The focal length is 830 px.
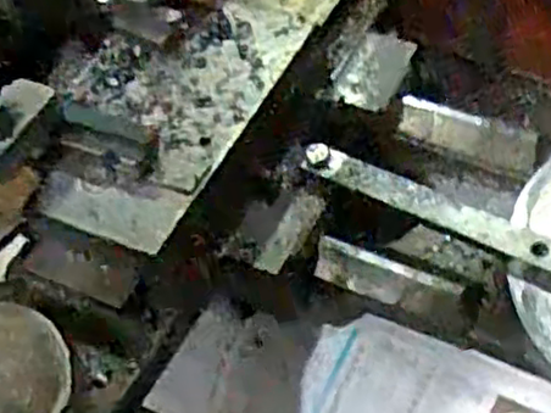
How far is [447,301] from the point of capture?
458 mm

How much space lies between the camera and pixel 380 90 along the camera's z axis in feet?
1.794

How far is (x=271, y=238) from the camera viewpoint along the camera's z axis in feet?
1.584

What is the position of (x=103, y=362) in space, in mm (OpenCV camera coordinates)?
(-88, 82, 454)

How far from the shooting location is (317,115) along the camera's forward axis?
1.700ft

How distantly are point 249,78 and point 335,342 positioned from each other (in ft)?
0.602

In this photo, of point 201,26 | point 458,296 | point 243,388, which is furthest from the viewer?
point 243,388

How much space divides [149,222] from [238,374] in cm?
16.3

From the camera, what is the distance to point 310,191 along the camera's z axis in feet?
1.593

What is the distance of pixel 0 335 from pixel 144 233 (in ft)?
0.287

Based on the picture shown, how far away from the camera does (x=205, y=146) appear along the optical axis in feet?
1.500

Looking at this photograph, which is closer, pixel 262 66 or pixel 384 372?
pixel 262 66

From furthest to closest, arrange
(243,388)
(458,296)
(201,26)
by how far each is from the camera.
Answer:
(243,388) → (201,26) → (458,296)

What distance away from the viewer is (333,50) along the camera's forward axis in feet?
1.673

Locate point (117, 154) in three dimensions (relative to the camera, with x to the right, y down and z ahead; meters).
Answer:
(-0.082, -0.028, 0.462)

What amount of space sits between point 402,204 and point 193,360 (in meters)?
0.181

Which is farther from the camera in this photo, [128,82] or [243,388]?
[243,388]

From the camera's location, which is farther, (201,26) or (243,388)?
(243,388)

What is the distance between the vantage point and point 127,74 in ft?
1.639

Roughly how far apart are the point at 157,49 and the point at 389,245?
178 millimetres

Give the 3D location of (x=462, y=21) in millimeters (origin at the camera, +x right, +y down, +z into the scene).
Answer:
(145, -144, 629)

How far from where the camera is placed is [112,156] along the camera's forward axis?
463mm

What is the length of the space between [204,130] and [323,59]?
0.306ft
